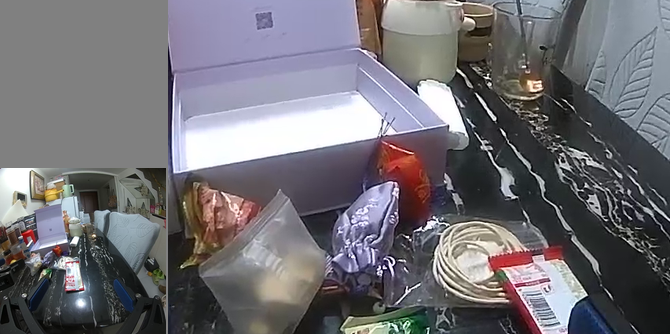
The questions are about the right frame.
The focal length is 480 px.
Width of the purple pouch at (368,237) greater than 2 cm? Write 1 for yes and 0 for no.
1
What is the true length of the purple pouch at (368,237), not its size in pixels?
7.0 cm
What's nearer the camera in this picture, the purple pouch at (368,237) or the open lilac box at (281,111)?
the purple pouch
